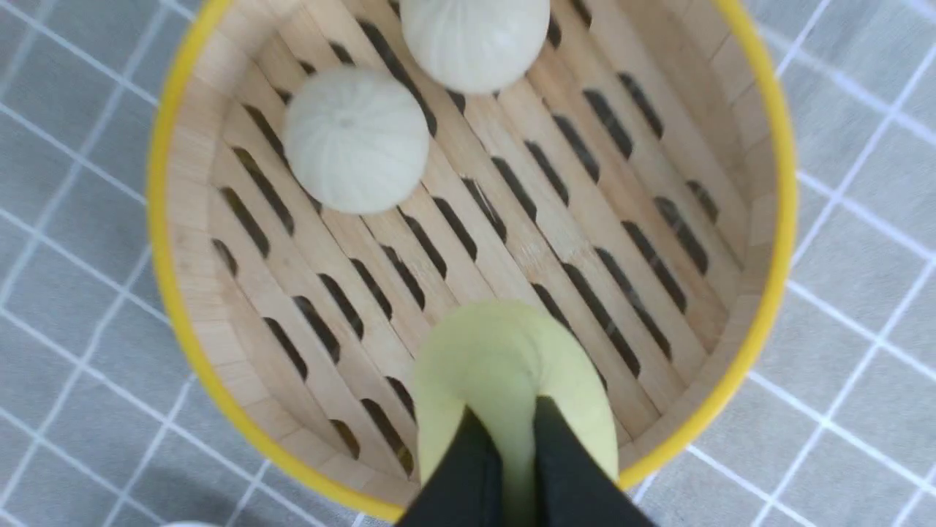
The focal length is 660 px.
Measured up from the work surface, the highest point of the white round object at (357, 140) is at three inches.
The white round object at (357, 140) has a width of two inches.
